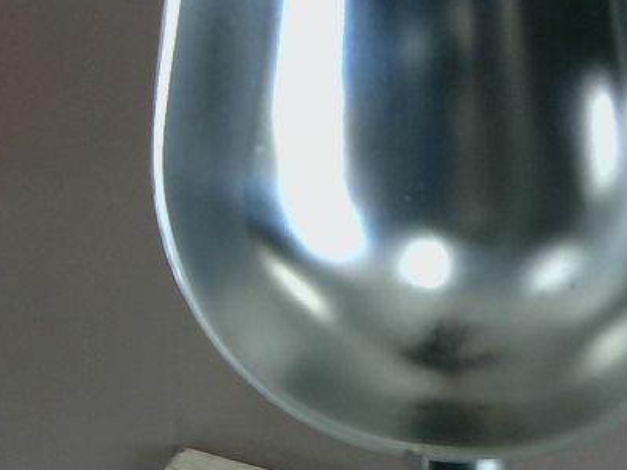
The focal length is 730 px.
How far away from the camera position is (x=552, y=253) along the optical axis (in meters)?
0.12

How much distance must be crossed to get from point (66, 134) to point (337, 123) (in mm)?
169

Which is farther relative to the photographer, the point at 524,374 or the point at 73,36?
the point at 73,36

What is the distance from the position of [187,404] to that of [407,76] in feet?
0.64

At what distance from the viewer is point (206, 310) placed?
126 millimetres

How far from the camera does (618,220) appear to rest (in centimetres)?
12.1

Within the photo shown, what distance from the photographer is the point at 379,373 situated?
118 millimetres

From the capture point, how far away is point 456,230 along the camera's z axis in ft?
0.41

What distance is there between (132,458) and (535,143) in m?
0.24

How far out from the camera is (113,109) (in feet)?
0.87

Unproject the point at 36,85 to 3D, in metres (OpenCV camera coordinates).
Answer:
(-0.097, -0.052, 0.272)

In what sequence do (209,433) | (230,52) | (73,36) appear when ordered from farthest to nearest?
1. (209,433)
2. (73,36)
3. (230,52)

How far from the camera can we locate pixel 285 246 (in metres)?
0.13

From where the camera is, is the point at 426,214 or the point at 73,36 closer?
the point at 426,214

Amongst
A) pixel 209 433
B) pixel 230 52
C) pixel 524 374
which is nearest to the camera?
pixel 524 374

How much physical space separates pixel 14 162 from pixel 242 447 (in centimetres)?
13.7

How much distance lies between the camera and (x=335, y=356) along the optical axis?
119mm

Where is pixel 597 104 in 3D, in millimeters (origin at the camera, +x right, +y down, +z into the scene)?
(50, -23, 127)

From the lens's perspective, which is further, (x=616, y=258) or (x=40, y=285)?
(x=40, y=285)

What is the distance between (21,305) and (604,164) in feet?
0.81

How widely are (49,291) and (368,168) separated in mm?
201

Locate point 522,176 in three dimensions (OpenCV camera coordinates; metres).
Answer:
(0.037, -0.010, 0.126)

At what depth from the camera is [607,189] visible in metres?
0.12
